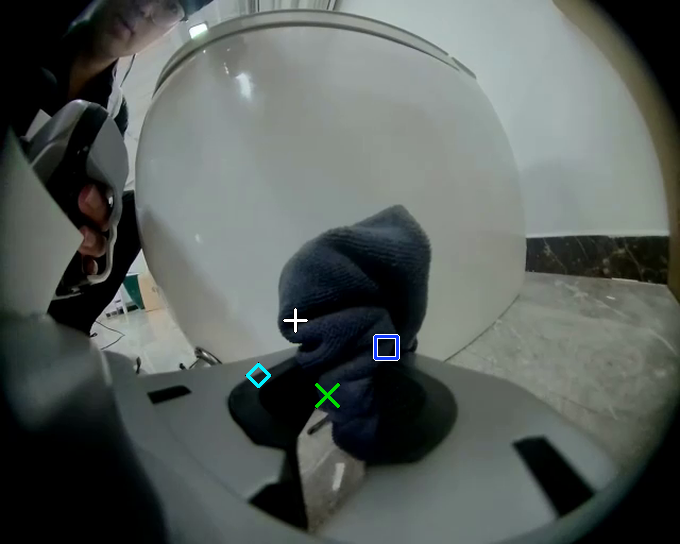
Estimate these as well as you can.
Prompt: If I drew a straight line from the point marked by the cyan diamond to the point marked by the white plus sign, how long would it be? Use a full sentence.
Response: The vector from the point marked by the cyan diamond to the point marked by the white plus sign has a length of 0.025 metres.

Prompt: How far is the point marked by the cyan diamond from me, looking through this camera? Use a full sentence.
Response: The estimated depth of the point marked by the cyan diamond from the camera is 0.047 metres.

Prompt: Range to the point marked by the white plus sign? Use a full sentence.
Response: Measured from the camera, the point marked by the white plus sign is 0.061 metres away.

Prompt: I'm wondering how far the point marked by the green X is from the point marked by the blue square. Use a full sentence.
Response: Taking depth into account, the point marked by the blue square and the point marked by the green X are 0.034 metres apart.

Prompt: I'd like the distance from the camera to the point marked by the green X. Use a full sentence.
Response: From where the picture was taken, the point marked by the green X is about 0.061 metres away.

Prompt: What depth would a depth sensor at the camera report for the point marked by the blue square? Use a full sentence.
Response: The image puts the point marked by the blue square at a depth of 0.063 metres.

